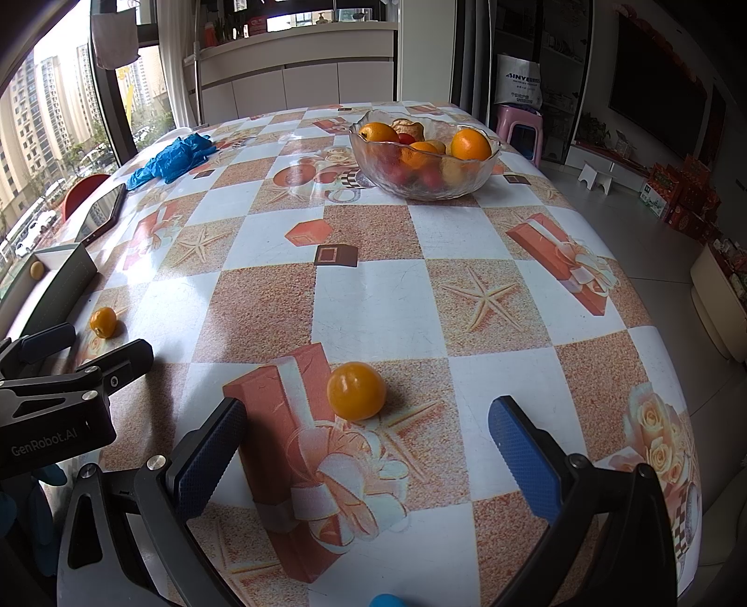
If you traced a finger across the picture starting from its left side, would it hit the yellow fruit at 470,144 after the small orange fruit at 356,388?
yes

To widen the gap between the small orange fruit at 356,388 and the yellow fruit at 470,144, which way in the picture should the small orange fruit at 356,388 be slid, right or left?
left

